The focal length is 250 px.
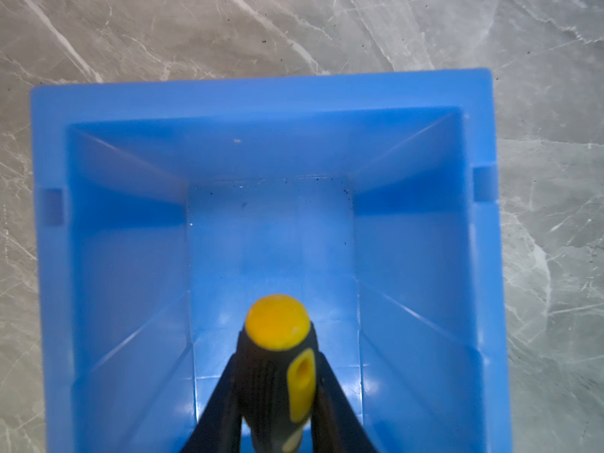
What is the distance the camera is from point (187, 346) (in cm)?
17.8

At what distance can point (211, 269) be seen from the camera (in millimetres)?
190

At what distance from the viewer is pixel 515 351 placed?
0.223 meters

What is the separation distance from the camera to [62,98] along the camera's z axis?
78mm

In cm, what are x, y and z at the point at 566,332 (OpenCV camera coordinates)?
(21.3, 8.0, 22.8)

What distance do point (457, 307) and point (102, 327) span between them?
138 mm

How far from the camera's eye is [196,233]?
7.39 inches

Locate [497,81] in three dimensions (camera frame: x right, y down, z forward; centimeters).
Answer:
(15.7, -11.0, 21.8)

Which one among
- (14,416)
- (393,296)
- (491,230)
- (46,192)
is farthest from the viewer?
(14,416)

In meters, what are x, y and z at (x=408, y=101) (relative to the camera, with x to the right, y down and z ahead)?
(0.038, -0.042, 0.094)

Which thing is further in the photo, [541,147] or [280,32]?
[541,147]

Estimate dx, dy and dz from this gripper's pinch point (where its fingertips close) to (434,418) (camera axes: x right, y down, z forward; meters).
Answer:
(0.069, 0.033, 0.029)

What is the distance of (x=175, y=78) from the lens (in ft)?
0.605

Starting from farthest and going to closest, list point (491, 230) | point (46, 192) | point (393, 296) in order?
point (393, 296)
point (491, 230)
point (46, 192)

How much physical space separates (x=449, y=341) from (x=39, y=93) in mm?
174

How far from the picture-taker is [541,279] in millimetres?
225

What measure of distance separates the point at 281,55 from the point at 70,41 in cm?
16.0

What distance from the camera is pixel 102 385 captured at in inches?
3.62

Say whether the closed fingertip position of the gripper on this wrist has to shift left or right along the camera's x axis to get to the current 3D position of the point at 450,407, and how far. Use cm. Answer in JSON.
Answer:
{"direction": "right", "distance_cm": 7.0}

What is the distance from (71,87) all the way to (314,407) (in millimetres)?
123

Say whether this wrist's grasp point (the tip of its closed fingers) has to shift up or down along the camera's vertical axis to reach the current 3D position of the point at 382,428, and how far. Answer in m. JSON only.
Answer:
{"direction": "down", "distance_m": 0.076}

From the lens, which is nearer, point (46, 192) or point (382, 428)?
point (46, 192)

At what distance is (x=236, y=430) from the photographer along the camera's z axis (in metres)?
0.062

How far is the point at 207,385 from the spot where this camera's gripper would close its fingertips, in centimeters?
13.2

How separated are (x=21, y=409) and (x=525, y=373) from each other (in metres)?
0.394

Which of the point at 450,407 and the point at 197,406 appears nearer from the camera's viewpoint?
the point at 450,407

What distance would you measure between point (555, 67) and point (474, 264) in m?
0.233
